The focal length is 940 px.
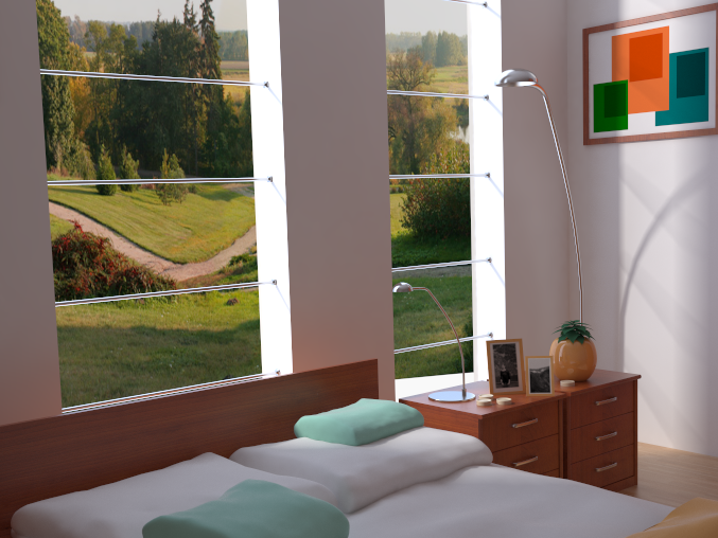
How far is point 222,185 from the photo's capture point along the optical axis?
5.48 m

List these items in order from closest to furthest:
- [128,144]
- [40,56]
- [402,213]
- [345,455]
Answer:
[345,455] < [40,56] < [128,144] < [402,213]

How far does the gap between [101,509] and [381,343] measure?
1645 mm

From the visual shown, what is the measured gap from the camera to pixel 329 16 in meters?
3.45

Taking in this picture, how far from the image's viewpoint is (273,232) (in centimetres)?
342

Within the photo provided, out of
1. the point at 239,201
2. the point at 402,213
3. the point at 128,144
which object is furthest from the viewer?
the point at 402,213

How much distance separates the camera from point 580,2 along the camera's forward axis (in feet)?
14.2

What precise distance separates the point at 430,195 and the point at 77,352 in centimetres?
241

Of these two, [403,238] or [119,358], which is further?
[403,238]

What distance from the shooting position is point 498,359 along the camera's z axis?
3316mm

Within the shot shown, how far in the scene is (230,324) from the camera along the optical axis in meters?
5.55

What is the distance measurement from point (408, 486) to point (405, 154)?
3.61 metres

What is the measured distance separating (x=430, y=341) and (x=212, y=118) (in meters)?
1.99

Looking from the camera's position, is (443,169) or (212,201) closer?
(212,201)

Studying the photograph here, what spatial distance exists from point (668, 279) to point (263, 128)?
1887 millimetres

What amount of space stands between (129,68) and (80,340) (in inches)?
60.1

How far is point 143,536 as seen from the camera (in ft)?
6.65

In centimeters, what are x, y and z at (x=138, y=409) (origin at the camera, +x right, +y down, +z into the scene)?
(-64, 41, 269)

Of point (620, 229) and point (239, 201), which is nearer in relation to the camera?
point (620, 229)

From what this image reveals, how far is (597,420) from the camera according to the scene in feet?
11.4

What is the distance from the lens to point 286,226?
3356mm

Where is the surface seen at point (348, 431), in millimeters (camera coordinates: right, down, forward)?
(-32, 483, 2780)

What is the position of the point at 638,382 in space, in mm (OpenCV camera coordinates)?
(1238, 507, 4247)
